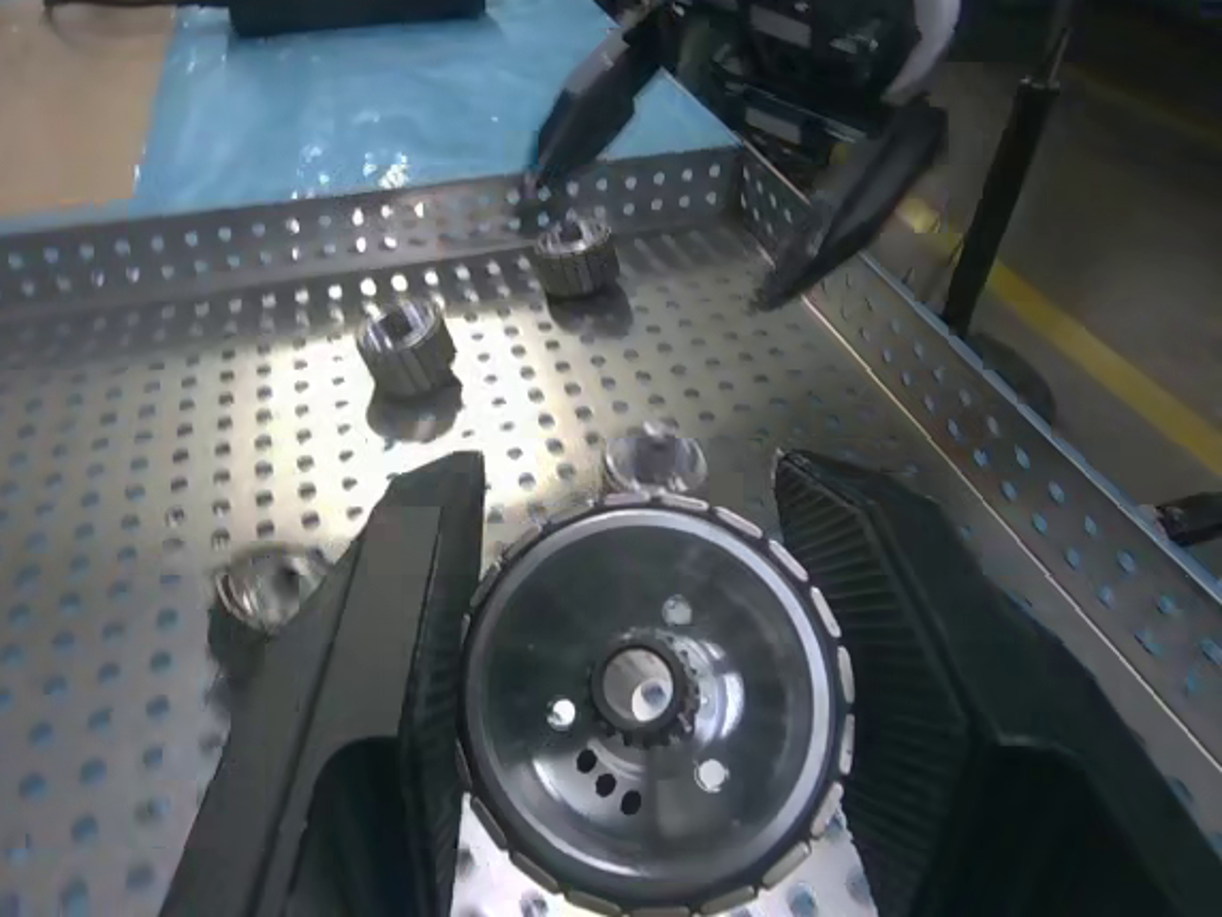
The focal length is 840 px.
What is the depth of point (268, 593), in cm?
22.4
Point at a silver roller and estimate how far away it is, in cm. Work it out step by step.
Position in the image: (406, 349)
Edges: (387, 306), (430, 392)
Size in pixels = √((430 - 387)² + (392 - 306)²) = 96 px
True size ≈ 3.8 cm
Depth = focal length × true size / size in pixels = 840 × 3.8 / 96 = 33.2 cm
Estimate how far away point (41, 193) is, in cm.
45.5
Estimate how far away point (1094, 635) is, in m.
0.24
